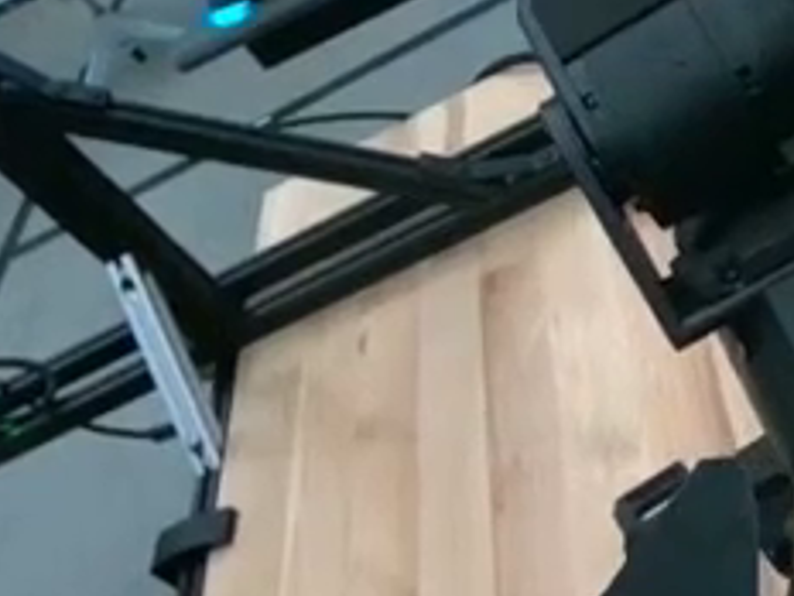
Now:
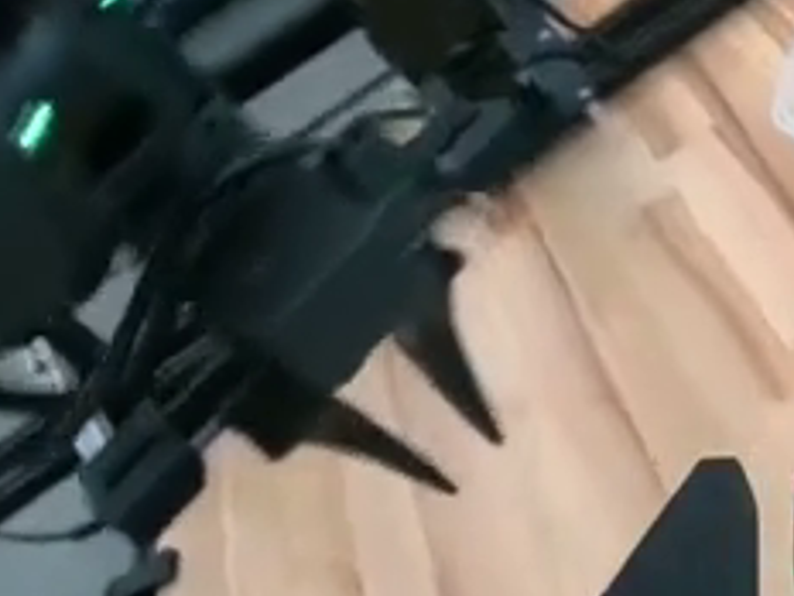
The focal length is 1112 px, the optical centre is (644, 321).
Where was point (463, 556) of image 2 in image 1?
[528, 593]
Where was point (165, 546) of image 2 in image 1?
[226, 504]
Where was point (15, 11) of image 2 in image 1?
moved
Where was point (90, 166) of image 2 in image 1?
moved
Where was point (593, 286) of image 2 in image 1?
hidden
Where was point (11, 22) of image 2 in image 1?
moved
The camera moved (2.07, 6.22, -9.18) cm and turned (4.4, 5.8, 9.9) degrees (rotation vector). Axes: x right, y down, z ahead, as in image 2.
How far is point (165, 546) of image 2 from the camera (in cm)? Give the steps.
Match in image 1: (226, 504)
Lens distortion: small
With the camera's turn undone = (226, 504) rotated by (-4.4, -5.8, -9.9) degrees = (132, 687)
Disparity in y = 687 − 546 = 141 px
Pixels from centre = 687 − 321 = 366 px
Depth = (focal length × move down − pixels from centre × move ahead) / disparity = (1112 × 6.22 − 366 × (-9.18)) / 141 = (6916.64 − (-3359.88)) / 141 = 10276.52 / 141 = 72.9 cm
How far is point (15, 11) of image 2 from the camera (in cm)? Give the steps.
Match in image 1: it moved, so can't triangulate
Depth by eye ≈ 28.0 cm
